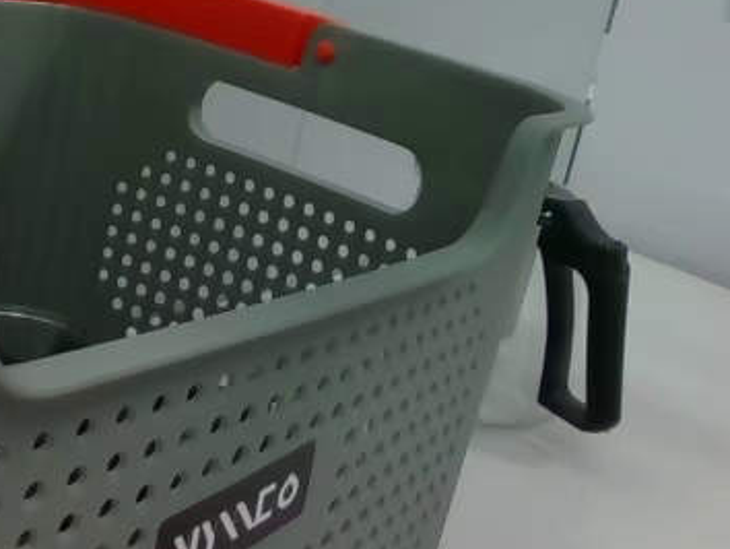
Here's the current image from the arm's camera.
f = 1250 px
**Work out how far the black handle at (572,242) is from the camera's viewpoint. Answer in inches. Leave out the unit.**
23.5

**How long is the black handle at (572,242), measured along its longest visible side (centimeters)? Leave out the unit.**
11.0

